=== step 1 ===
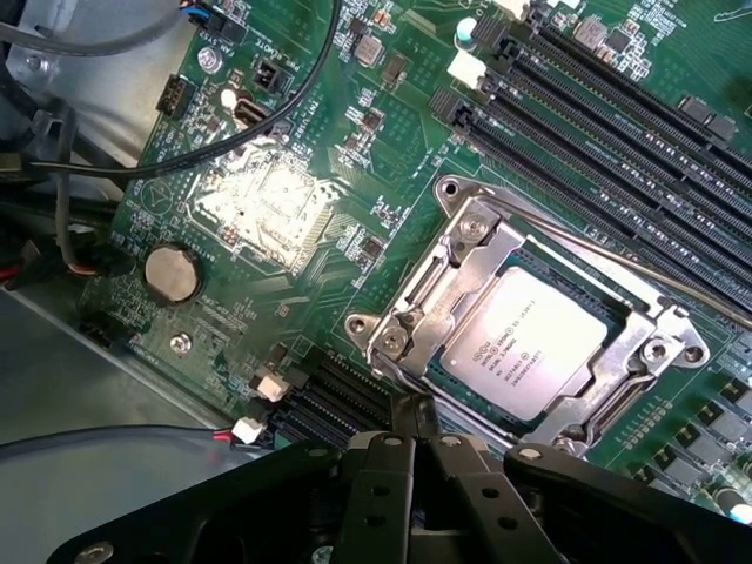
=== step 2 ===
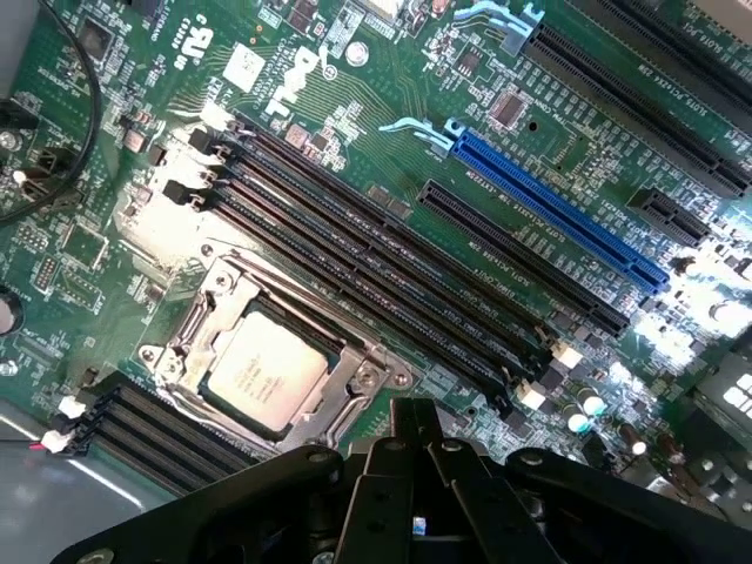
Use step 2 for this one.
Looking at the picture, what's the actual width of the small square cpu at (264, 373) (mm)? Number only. 38
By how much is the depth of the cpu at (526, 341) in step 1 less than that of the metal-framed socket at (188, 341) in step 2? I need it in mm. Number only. 43
